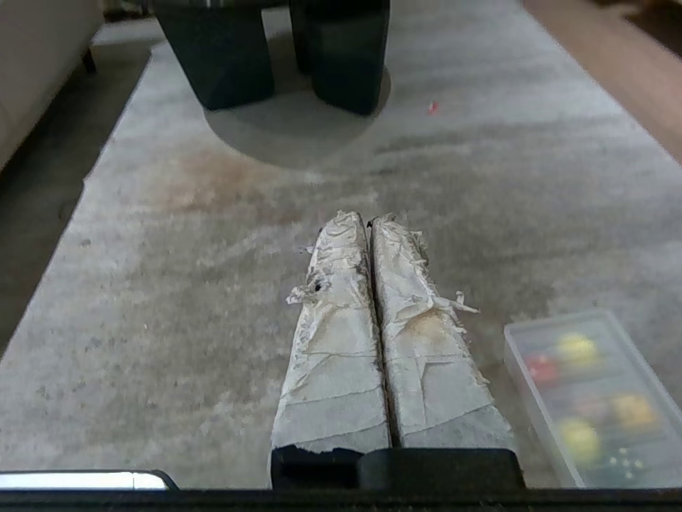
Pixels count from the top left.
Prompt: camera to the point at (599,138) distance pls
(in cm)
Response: 121 centimeters

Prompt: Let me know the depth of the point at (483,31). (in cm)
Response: 171 centimeters

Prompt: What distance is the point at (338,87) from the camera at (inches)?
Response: 53 inches

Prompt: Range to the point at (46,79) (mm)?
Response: 1279 millimeters

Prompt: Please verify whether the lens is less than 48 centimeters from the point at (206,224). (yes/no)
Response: No

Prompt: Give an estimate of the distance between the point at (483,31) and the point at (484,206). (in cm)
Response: 99 centimeters

